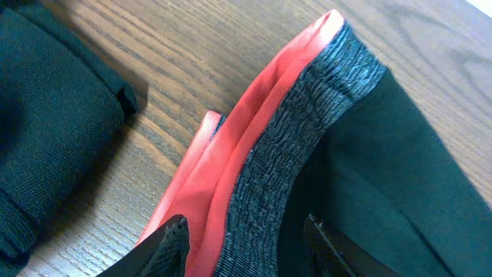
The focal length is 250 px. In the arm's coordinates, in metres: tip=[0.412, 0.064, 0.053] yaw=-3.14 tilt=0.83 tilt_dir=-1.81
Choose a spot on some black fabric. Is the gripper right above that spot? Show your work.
Black fabric: at (67, 99)
Going straight down, the gripper lands at: (224, 227)
Offset right in the image: about -0.085 m
Offset up in the image: about 0.058 m
Image right, in the arm's axes = (cos(yaw), sin(yaw)) = (cos(-3.14), sin(-3.14)) = (-1.000, -0.002)
Image up, in the arm's axes = (-sin(yaw), cos(yaw)) = (0.002, -1.000)
Move = offset right * image right + offset up * image up = -0.085 * (-1.000, -0.002) + 0.058 * (0.002, -1.000) = (0.085, -0.058) m
Target = tip + move = (0.412, 0.064) + (0.085, -0.058) = (0.497, 0.006) m
Distance to move = sqrt(0.085^2 + (-0.058)^2) = 0.103 m
Lined up (within 0.02 m)? 0.103 >= 0.02, so no
